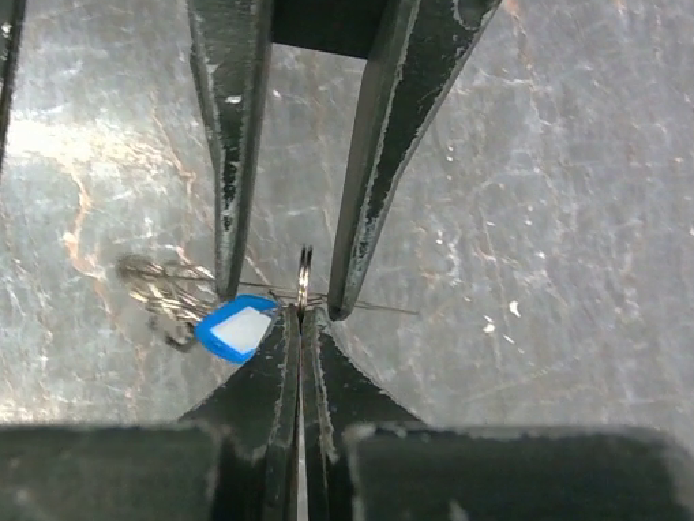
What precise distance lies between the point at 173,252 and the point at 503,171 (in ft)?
0.804

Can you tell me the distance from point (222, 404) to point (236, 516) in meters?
0.043

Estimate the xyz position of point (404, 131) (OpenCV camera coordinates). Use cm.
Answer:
(1.2, -2.8, 12.9)

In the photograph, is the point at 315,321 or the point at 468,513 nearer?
the point at 468,513

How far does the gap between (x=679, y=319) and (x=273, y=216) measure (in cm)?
33.6

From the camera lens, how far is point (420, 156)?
422 millimetres

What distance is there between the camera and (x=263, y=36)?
122 mm

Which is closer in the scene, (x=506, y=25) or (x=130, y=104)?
(x=130, y=104)

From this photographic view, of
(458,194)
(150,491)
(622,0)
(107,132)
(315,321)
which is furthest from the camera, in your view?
(622,0)

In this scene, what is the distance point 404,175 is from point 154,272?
0.598ft

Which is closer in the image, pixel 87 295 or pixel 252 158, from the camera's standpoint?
pixel 252 158

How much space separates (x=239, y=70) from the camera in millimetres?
120

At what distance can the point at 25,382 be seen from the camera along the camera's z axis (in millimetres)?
332

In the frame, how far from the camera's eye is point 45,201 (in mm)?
341

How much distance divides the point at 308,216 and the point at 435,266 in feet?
0.320

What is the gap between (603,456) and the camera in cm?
3.4

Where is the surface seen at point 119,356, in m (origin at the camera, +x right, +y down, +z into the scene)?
(-0.138, 0.058, 0.349)

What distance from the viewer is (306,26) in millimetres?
164

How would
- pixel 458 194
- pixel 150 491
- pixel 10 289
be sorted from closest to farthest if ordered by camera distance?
pixel 150 491, pixel 10 289, pixel 458 194

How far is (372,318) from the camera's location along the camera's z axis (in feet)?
1.320

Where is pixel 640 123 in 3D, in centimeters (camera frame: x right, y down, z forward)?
(23.4, -11.0, 48.6)

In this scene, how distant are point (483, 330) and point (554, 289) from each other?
6.7 cm

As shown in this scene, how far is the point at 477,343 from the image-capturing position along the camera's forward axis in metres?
0.426
